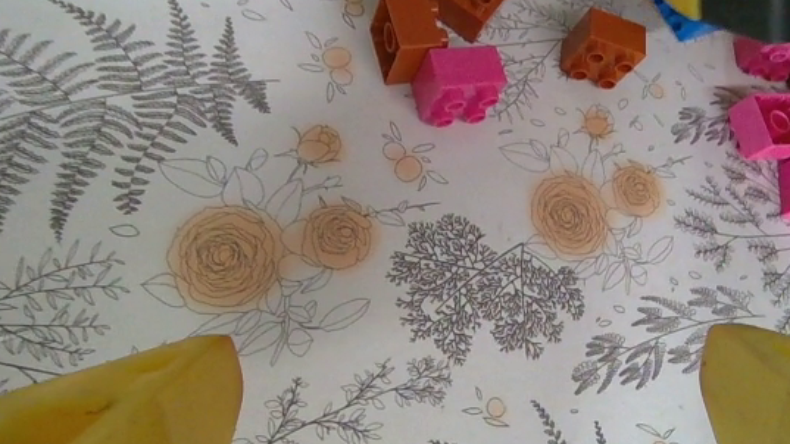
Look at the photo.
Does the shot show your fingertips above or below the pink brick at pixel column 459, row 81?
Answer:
below
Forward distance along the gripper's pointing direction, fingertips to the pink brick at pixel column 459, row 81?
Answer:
approximately 0.157 metres
